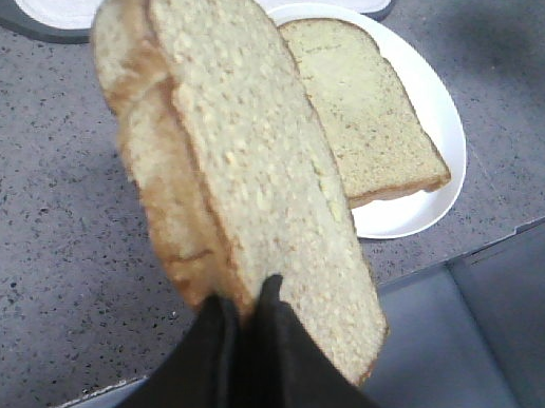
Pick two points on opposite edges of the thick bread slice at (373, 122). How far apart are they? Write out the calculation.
Actual size ≈ 13.6 cm
Opposite edges: (332, 19), (402, 195)
Size in pixels = √((402 - 332)² + (195 - 19)²) = 189 px
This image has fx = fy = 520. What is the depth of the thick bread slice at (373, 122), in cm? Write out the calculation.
Depth = focal length · actual size / size in pixels = 520 · 13.6 / 189 = 37.4 cm
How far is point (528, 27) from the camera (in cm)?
50.7
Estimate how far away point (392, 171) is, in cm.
34.0
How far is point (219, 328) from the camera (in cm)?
10.3
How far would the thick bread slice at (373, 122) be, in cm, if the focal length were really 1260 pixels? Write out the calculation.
Depth = focal length · actual size / size in pixels = 1260 · 13.6 / 189 = 90.7 cm
